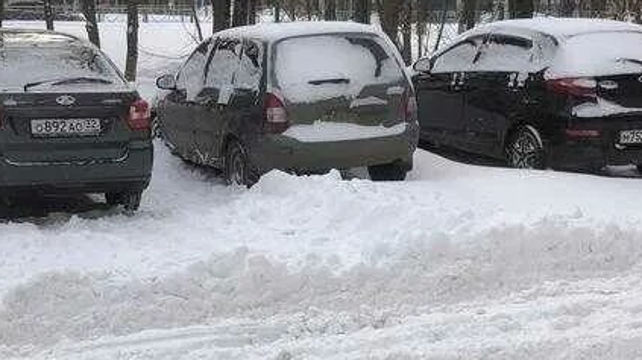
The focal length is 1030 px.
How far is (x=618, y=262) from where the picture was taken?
23.6ft

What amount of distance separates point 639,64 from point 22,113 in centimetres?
601

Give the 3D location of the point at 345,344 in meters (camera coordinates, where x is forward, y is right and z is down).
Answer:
(5.57, 0.13, 0.89)

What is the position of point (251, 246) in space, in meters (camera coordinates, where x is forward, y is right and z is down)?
(7.24, -0.50, 0.47)

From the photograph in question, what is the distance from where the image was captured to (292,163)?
957 centimetres

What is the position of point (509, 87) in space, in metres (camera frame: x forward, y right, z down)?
(10.98, 1.95, -0.96)

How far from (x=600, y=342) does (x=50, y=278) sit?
3.25m

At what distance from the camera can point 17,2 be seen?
4968 centimetres

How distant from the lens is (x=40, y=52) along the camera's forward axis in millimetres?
9118

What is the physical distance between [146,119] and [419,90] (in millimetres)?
4488

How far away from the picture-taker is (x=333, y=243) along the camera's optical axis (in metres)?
7.40

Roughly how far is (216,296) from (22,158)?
289 centimetres

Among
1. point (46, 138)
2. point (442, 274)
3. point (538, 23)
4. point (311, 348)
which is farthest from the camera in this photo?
point (538, 23)

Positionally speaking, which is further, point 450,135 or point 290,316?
point 450,135

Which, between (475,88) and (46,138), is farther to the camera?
(475,88)

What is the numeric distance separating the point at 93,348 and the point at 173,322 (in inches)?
24.4

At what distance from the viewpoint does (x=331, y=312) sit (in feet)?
20.3

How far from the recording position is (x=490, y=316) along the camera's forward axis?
19.8 ft

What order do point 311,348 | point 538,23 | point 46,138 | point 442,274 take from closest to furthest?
point 311,348, point 442,274, point 46,138, point 538,23

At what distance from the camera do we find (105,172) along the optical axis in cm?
872

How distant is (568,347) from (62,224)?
4.74m

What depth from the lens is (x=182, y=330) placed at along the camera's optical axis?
19.1 ft

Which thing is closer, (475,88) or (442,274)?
(442,274)
